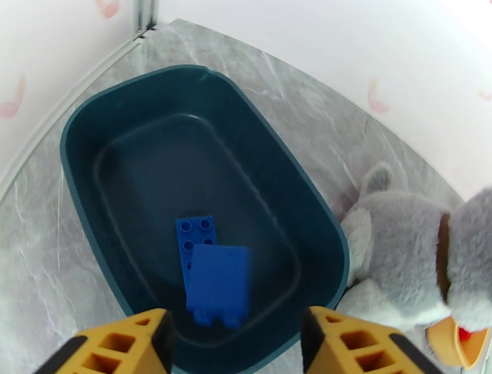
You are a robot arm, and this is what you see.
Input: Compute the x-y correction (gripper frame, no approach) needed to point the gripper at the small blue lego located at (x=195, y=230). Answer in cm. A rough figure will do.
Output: left: 4 cm, down: 4 cm
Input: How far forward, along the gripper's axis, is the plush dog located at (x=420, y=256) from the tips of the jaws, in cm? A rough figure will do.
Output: 5 cm
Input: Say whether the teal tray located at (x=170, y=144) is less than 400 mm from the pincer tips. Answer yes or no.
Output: yes
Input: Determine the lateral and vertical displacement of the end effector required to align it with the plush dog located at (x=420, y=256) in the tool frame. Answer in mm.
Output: right: 130 mm, down: 24 mm
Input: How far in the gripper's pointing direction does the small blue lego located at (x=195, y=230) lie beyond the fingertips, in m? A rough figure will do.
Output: 0.11 m
